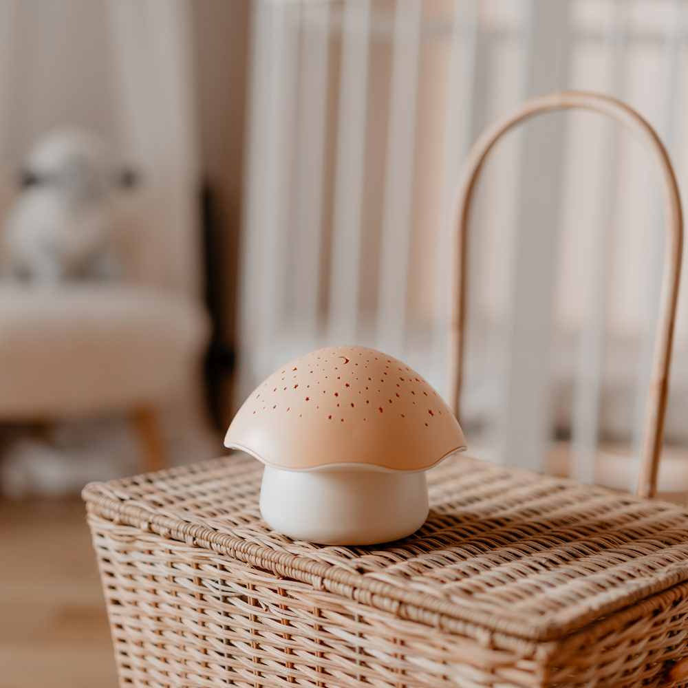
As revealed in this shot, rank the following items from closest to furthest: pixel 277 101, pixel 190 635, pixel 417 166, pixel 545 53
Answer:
pixel 190 635 → pixel 545 53 → pixel 277 101 → pixel 417 166

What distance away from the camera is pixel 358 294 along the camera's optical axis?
2020mm

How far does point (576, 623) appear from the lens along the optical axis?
0.43 metres

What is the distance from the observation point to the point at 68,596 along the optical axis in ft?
3.89

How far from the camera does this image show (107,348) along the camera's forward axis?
1.46 m

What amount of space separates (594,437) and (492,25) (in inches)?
35.0

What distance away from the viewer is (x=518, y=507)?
0.67 meters

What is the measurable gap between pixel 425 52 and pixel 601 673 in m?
1.72

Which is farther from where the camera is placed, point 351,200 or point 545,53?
point 351,200

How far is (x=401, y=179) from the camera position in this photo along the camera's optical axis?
179cm

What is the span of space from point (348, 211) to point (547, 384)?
2.01ft

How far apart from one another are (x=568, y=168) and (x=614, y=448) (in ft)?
1.74

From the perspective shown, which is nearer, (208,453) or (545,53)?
(545,53)

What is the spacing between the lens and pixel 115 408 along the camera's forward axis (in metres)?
1.54

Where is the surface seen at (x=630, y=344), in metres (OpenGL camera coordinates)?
(0.58, 0.00, -1.56)

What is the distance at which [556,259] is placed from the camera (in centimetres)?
128

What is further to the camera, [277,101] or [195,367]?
[195,367]

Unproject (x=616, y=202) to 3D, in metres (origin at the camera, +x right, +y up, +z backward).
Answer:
(0.56, 0.29, -1.57)

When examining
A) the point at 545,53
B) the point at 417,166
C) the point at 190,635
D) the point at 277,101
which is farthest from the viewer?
the point at 417,166

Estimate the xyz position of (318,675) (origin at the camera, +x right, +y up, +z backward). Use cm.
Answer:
(-2, -23, -54)

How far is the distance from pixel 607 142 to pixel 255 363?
2.58ft

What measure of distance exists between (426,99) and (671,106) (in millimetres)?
794

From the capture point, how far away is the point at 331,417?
538 mm
